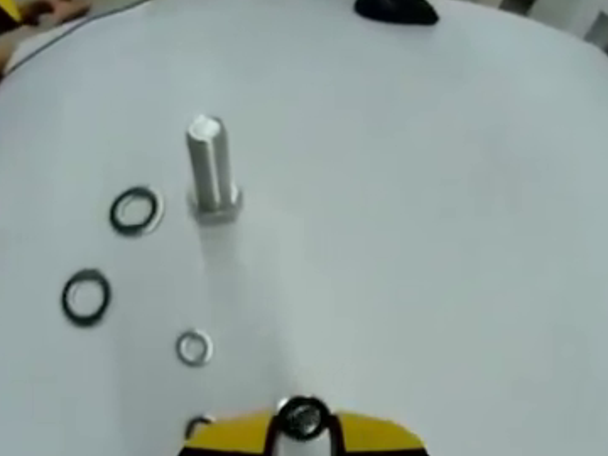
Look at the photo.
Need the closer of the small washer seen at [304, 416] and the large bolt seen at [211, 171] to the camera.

The small washer.

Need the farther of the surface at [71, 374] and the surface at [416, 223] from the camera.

The surface at [416, 223].

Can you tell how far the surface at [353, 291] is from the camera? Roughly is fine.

~20cm.

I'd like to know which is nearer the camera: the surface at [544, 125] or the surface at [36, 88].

The surface at [36, 88].

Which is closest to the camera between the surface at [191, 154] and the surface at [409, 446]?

The surface at [409, 446].

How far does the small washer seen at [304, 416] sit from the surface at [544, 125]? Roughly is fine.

~38cm.

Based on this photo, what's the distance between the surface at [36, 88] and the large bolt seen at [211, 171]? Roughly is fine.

~26cm.

